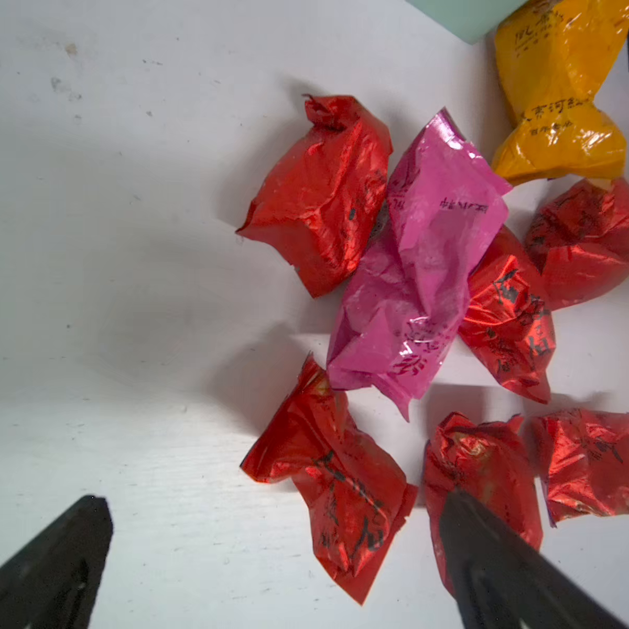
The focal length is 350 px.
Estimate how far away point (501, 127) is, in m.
0.211
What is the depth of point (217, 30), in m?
0.159
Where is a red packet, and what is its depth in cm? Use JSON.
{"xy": [317, 204], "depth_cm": 14.2}
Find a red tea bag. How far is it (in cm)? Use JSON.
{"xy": [506, 331], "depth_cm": 18.2}
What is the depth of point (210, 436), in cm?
16.3
